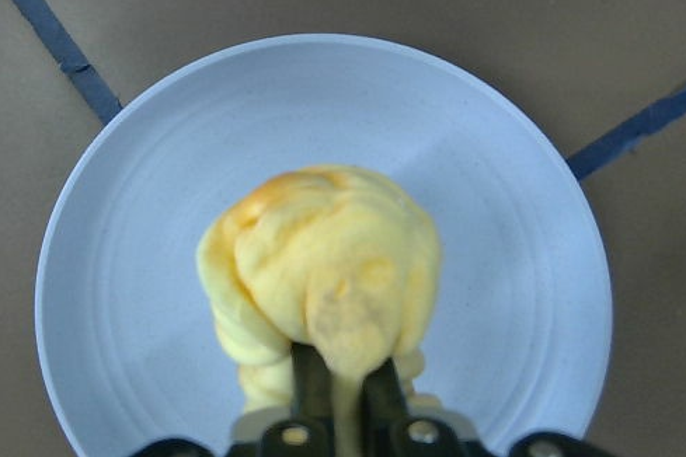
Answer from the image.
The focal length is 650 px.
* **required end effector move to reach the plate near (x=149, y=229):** 6.5 centimeters left, 1.7 centimeters up and 8.6 centimeters forward
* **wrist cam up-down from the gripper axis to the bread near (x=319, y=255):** 3.1 centimeters up
